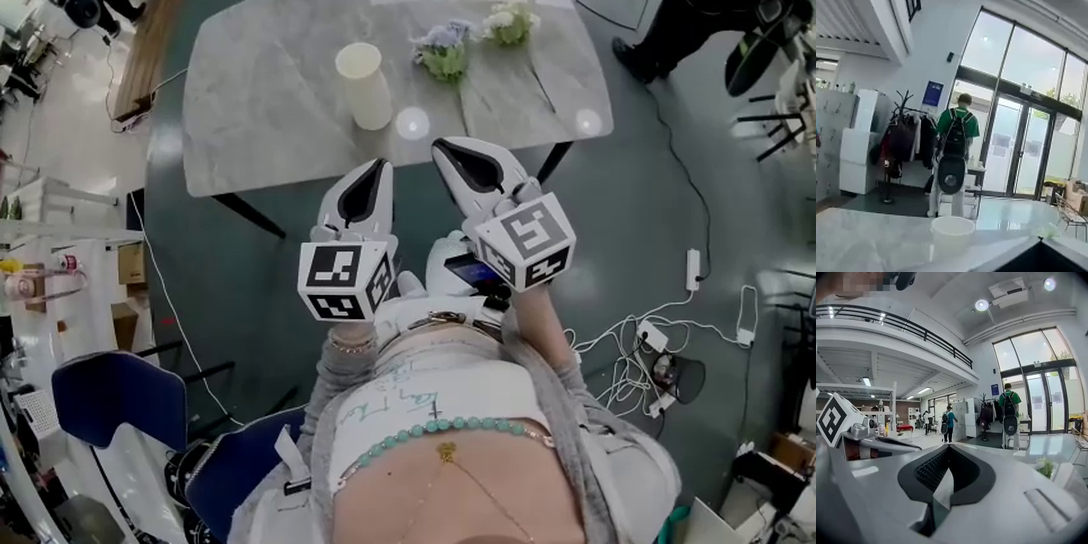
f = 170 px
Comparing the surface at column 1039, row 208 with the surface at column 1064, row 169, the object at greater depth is the surface at column 1064, row 169.
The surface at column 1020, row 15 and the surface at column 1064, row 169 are 13.8 ft apart.
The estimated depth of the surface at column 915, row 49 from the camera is 11.7 ft.
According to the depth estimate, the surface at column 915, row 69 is 11.6 ft from the camera.
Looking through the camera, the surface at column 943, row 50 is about 11.7 ft away.
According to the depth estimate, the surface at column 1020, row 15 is 11.9 ft from the camera.
